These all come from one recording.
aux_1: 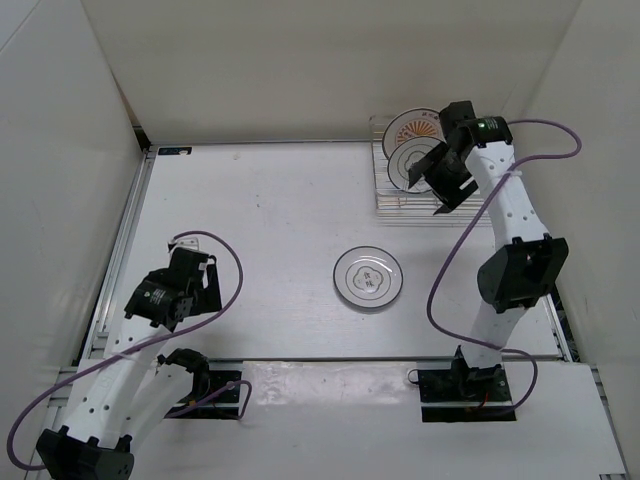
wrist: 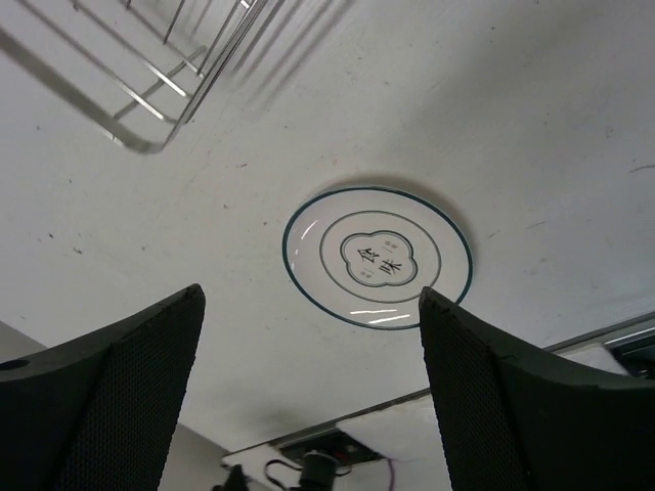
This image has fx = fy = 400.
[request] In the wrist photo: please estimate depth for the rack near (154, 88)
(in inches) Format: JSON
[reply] {"value_in": 13.2}
